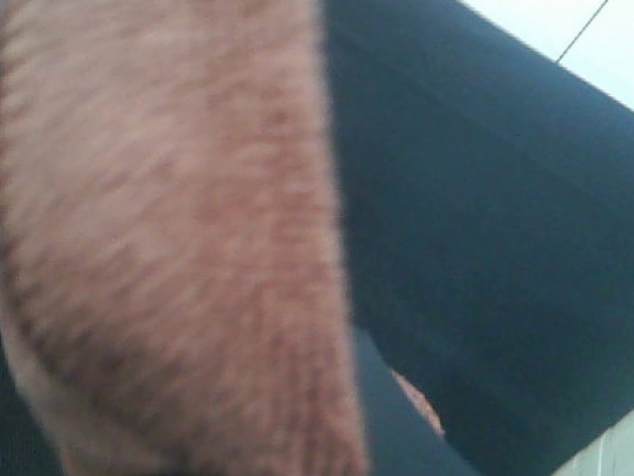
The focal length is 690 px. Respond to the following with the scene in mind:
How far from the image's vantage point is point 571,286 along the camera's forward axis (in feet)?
1.91

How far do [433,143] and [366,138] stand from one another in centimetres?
7.2

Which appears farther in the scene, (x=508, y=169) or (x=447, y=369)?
(x=508, y=169)

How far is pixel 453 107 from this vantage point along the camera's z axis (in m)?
0.66

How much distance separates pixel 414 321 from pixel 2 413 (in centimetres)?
26.9

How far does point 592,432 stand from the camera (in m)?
0.50

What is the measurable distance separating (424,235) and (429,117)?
14.7cm

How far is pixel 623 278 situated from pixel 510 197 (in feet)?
0.40

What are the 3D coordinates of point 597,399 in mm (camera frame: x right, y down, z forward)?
(208, 119, 519)

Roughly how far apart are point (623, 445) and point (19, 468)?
0.32 m

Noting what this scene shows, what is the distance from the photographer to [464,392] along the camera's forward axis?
475 millimetres

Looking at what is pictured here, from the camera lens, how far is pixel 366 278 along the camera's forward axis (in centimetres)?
49.2

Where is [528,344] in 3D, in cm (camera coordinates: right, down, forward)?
(16.0, 8.0, 52.4)

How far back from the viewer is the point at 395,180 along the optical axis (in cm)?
56.8

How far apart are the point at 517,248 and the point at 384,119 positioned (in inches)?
6.34

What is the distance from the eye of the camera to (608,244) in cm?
63.3

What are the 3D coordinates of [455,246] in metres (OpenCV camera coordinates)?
(0.111, 0.007, 0.551)

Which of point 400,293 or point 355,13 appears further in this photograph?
point 355,13

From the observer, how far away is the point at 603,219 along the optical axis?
65.2 cm

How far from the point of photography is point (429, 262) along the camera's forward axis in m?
0.53
